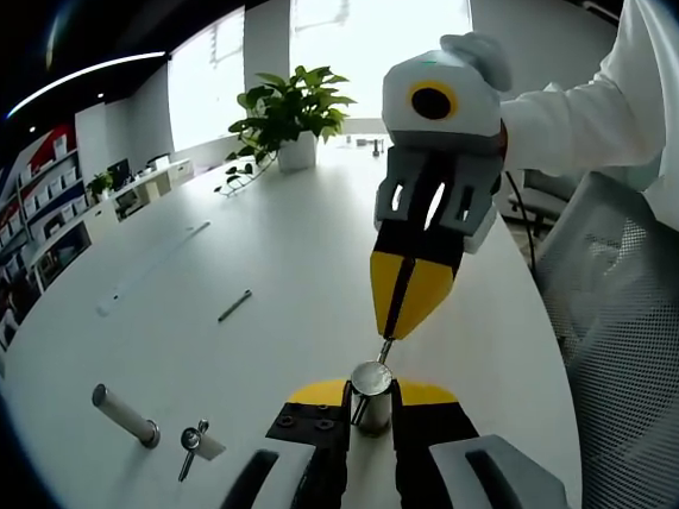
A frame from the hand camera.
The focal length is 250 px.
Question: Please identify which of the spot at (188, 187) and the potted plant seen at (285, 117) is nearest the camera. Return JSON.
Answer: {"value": "potted plant seen at (285, 117)"}

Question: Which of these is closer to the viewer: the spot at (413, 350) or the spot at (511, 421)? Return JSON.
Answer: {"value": "spot at (511, 421)"}

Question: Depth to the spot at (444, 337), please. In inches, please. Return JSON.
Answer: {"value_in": 8}

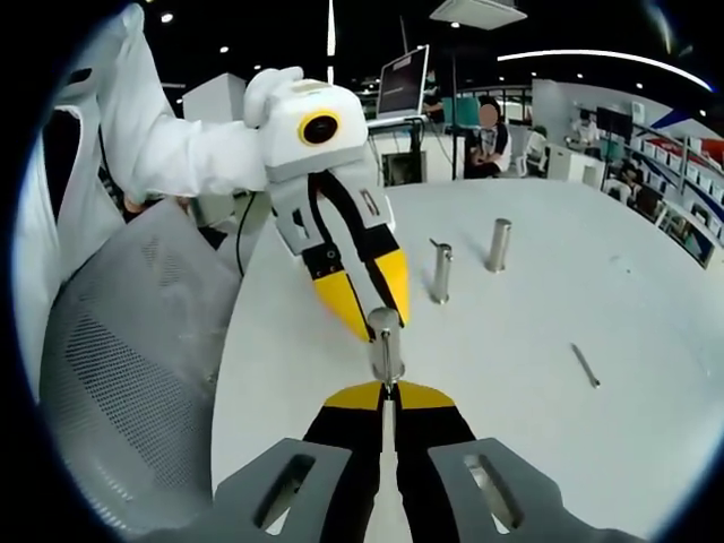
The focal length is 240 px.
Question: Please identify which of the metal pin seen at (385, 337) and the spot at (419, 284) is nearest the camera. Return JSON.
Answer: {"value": "metal pin seen at (385, 337)"}

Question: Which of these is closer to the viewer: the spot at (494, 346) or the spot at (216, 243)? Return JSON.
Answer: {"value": "spot at (494, 346)"}

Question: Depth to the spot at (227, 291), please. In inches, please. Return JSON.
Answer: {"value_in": 11}

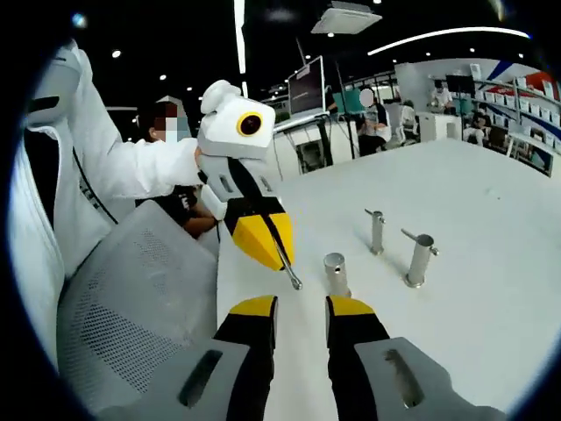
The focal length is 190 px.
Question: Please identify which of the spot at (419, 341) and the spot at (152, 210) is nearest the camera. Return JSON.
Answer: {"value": "spot at (419, 341)"}

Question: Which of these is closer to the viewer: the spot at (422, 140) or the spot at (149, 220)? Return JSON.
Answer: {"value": "spot at (149, 220)"}

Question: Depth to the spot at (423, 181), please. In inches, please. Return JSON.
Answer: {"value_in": 15}

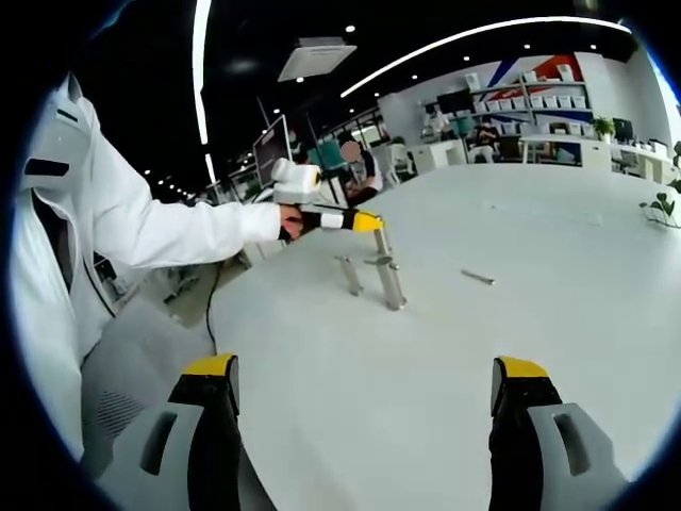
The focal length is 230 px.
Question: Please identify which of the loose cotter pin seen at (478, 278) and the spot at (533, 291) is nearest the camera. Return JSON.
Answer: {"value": "spot at (533, 291)"}

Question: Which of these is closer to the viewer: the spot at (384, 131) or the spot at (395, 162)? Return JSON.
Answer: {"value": "spot at (395, 162)"}

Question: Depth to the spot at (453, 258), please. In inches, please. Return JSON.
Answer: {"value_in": 13}

